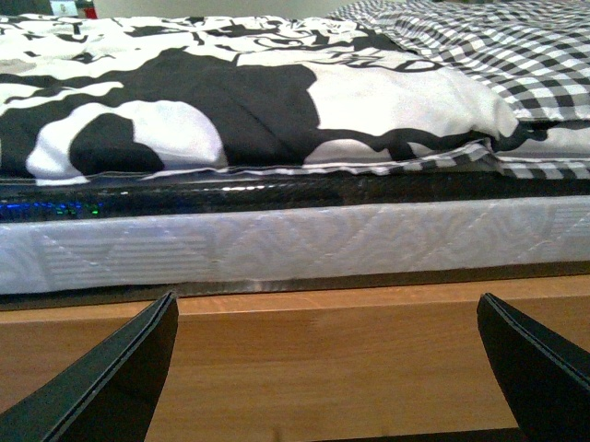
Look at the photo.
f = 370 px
> How big is the sideways gap from the hand to the black-and-white duvet at [134, 97], and which way? [centimetres]
12.0 to the left
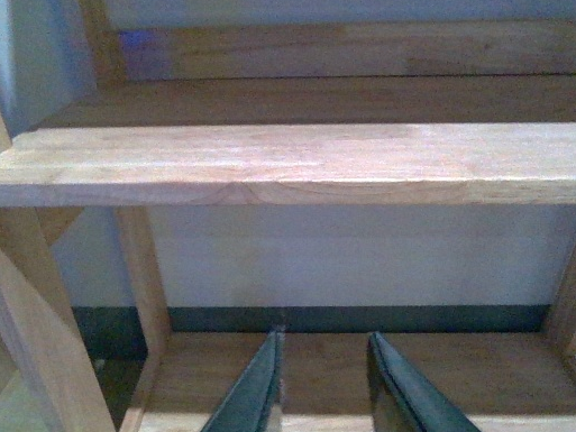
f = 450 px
> How big is the sideways gap from the hand to the bare wooden shelf board at [552, 139], and which way? [centimetres]
18.7 to the right
